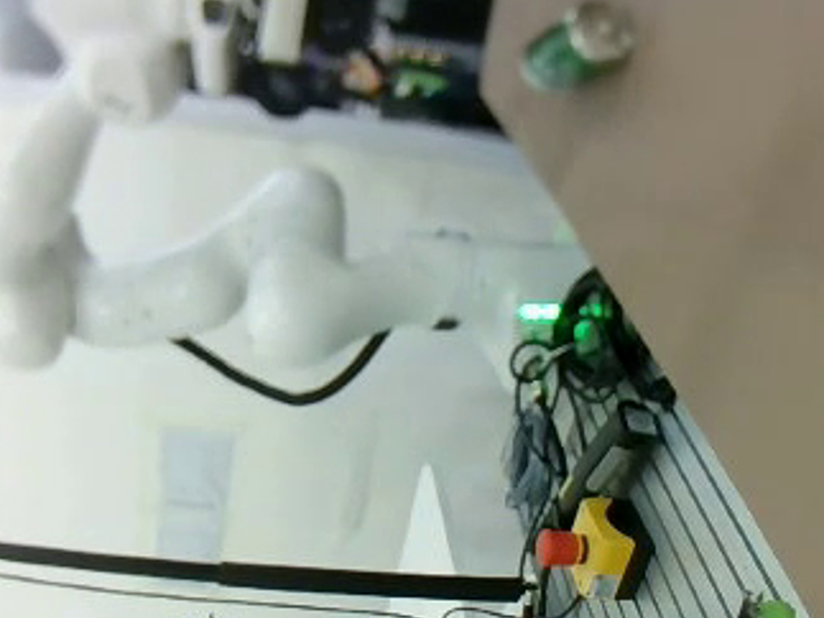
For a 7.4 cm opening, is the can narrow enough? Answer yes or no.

Yes.

